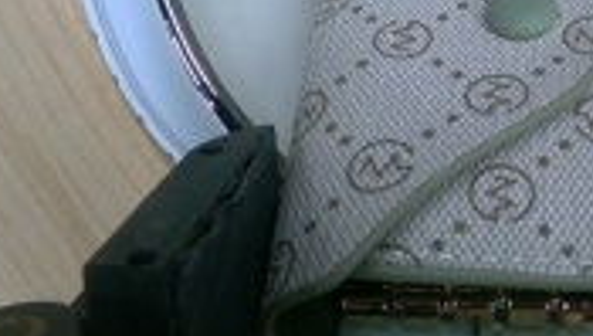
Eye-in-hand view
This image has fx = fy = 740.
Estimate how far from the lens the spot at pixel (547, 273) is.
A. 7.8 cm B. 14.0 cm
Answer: A. 7.8 cm
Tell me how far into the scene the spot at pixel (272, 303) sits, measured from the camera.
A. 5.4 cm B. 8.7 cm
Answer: B. 8.7 cm
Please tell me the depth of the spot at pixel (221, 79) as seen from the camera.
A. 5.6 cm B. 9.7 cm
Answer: B. 9.7 cm
